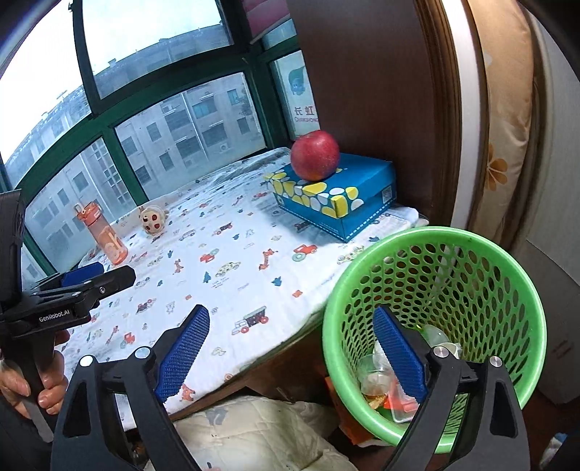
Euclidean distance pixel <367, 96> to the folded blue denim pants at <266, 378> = folded blue denim pants not visible
est. distance pixel <128, 194> to pixel <280, 88> = 74.7 centimetres
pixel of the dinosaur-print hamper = not in frame
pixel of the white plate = not visible
